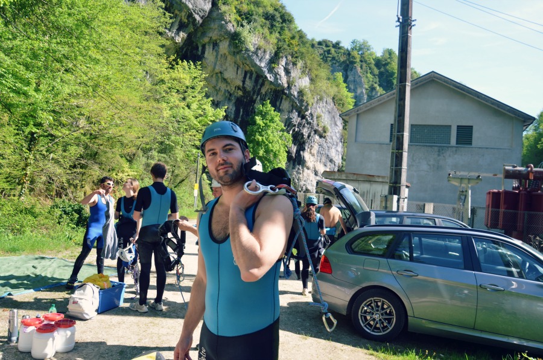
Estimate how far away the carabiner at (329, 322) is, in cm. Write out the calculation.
Edge pixels: (324, 313), (332, 331)
Actual span ≈ 8.9 cm
Span in the image = √((332 - 324)² + (331 - 313)²) = 20 px
Focal length ≈ 390 px
Distance = focal length × actual span / span in the image = 390 × 8.9 / 20 = 173.6 cm
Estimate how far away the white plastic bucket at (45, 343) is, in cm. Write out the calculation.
Edge pixels: (43, 323), (43, 359)
Actual span ≈ 39.2 cm
Span in the image = 359 - 323 = 36 px
Distance = focal length × actual span / span in the image = 390 × 39.2 / 36 = 424.7 cm
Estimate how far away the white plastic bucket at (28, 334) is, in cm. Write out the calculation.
Edge pixels: (34, 317), (19, 351)
Actual span ≈ 40.7 cm
Span in the image = √((34 - 19)² + (351 - 317)²) = 37 px
Distance = focal length × actual span / span in the image = 390 × 40.7 / 37 = 429.0 cm
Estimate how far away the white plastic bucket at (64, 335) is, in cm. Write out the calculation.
Edge pixels: (65, 318), (65, 352)
Actual span ≈ 38.9 cm
Span in the image = 352 - 318 = 34 px
Distance = focal length × actual span / span in the image = 390 × 38.9 / 34 = 446.2 cm
